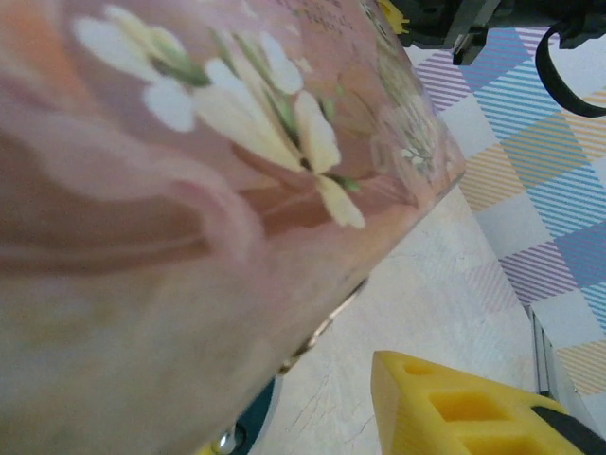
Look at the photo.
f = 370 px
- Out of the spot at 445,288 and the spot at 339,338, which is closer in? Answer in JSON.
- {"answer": "spot at 339,338"}
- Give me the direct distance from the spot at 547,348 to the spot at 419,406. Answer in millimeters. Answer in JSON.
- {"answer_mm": 646}
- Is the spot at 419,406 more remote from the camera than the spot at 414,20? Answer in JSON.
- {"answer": false}
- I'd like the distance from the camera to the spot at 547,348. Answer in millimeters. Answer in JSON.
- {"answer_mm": 571}
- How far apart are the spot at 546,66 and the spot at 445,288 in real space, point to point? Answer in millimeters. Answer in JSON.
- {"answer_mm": 212}
